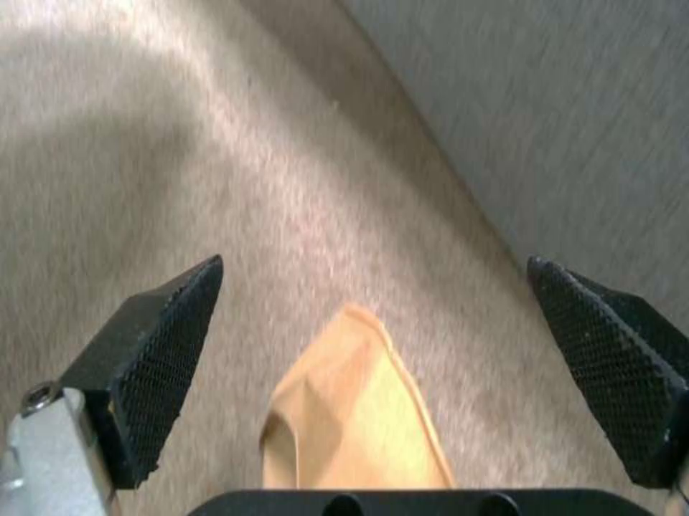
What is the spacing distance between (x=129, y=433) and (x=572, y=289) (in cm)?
11.3

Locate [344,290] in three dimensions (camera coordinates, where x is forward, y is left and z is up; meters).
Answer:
(0.285, 0.001, -0.019)

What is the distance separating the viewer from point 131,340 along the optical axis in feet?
0.255

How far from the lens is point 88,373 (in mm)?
71

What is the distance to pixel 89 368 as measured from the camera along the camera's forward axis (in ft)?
0.236

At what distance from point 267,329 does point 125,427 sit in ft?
0.632

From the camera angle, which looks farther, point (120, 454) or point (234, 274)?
point (234, 274)

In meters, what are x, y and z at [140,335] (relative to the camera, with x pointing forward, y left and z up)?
(0.080, 0.047, -0.013)

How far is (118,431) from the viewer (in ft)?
0.224

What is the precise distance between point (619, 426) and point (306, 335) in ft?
0.678

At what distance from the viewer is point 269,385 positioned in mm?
246

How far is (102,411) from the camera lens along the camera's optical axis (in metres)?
0.067

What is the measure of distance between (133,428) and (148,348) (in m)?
0.013

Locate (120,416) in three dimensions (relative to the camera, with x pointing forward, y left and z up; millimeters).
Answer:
(69, 44, -23)

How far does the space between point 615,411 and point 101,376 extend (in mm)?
115

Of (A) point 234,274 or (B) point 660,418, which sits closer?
(B) point 660,418

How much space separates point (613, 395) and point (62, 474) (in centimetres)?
11.6

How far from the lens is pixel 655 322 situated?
3.21 inches

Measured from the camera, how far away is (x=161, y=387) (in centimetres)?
8.3

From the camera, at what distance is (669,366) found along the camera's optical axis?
71 millimetres
